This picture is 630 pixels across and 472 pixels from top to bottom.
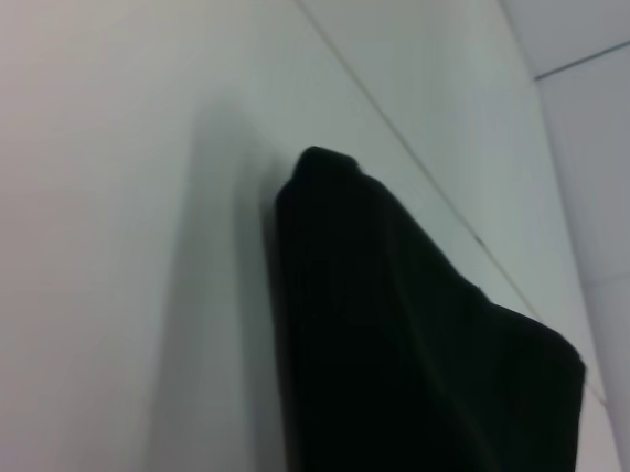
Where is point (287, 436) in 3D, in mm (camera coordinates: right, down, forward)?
(-9, 66, 220)

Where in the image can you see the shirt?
[408, 381]

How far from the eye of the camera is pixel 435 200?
1.457 ft

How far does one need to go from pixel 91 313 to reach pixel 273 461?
0.080 m

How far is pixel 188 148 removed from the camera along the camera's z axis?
8.59 inches

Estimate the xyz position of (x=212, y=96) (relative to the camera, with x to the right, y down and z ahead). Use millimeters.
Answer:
(-37, -50, 240)

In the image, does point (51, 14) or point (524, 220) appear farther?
point (524, 220)

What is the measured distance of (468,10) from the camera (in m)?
0.741

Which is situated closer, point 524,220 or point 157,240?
point 157,240

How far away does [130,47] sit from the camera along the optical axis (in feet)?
0.681

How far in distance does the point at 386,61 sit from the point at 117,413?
1.079 ft

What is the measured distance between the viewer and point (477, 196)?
54.6 cm

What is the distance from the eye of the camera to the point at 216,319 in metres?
0.205

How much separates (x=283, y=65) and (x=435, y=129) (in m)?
0.218

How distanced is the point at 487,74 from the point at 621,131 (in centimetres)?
33.1

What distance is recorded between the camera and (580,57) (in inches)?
40.16

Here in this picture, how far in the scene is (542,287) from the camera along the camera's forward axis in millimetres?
671

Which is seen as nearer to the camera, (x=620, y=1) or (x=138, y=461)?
(x=138, y=461)
